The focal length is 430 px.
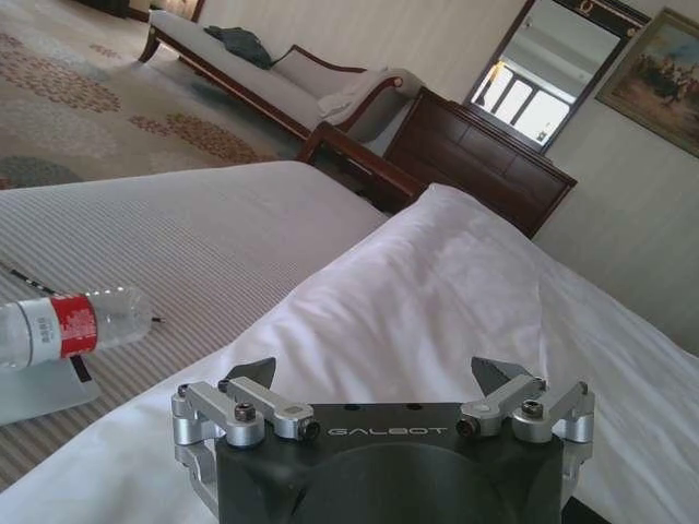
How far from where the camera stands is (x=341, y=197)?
1400 mm

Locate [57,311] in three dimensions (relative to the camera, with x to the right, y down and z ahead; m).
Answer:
(-0.282, 0.042, 0.409)

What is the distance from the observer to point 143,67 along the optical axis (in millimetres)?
3055

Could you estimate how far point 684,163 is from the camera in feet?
9.395

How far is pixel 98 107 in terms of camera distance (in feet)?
6.918

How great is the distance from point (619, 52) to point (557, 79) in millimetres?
384

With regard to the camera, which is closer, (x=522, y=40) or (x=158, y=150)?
(x=158, y=150)

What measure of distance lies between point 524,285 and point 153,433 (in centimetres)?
80.1

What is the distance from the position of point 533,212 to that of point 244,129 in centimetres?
204.5

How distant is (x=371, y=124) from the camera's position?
117.02 inches

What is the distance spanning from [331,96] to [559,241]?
78.72 inches

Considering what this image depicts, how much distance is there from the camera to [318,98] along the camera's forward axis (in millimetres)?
3376

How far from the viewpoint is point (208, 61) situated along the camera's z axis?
2.966m

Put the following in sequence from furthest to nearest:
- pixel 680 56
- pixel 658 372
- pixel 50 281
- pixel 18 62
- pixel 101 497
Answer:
1. pixel 680 56
2. pixel 18 62
3. pixel 658 372
4. pixel 50 281
5. pixel 101 497

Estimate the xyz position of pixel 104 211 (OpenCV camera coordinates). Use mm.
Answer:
(-402, -92, 696)

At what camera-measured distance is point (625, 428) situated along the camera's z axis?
58.9cm

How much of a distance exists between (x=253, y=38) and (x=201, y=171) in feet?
8.918

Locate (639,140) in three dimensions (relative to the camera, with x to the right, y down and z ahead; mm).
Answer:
(1958, -871, 2909)

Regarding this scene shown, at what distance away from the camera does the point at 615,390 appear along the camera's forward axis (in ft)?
2.291

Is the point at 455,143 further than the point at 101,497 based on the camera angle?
Yes

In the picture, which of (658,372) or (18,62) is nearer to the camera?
(658,372)

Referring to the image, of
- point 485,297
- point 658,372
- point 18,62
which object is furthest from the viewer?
point 18,62

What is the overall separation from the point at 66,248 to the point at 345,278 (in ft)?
1.254
